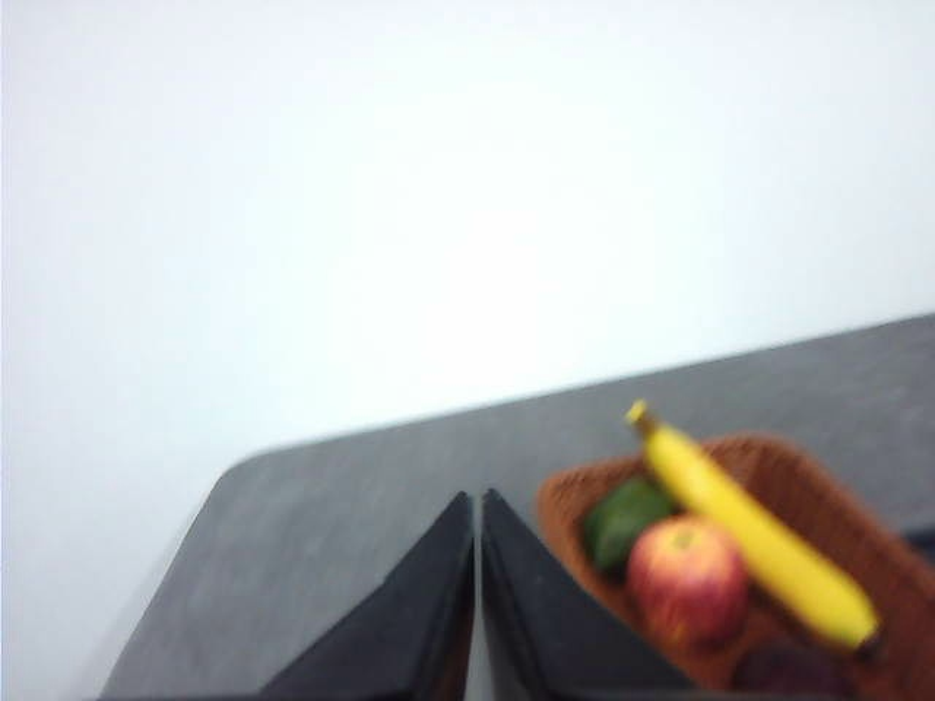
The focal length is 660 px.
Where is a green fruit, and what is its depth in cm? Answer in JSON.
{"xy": [628, 517], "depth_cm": 44.1}
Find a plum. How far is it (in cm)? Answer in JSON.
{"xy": [796, 673], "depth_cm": 29.8}
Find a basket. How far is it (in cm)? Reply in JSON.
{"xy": [877, 548], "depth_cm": 38.2}
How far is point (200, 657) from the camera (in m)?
0.48
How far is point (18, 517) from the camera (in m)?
0.76
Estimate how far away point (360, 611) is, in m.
0.08
